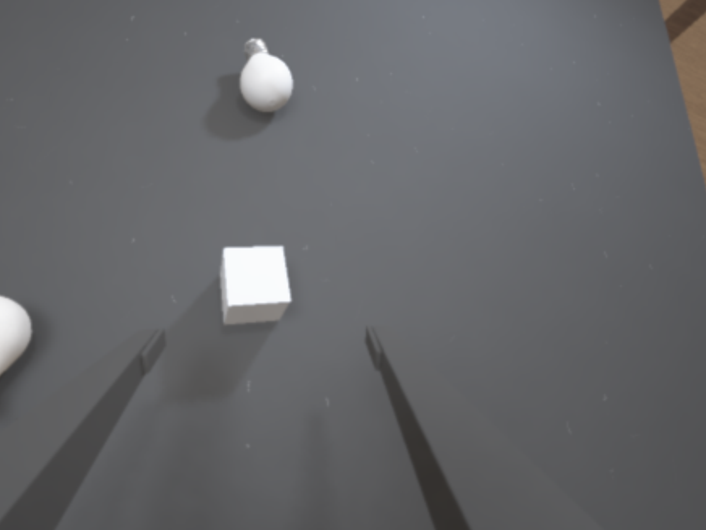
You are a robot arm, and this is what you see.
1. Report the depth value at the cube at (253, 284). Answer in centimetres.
It's roughly 18.1 centimetres from the lens.
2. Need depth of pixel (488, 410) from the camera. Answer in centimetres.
It's roughly 23.1 centimetres from the lens.
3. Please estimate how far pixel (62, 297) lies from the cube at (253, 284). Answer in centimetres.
Looks like 9.5 centimetres.
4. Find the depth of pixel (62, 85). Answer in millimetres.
I'd estimate 222 millimetres.
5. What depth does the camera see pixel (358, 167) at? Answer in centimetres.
That's 28.0 centimetres.
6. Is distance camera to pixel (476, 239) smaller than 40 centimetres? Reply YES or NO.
YES
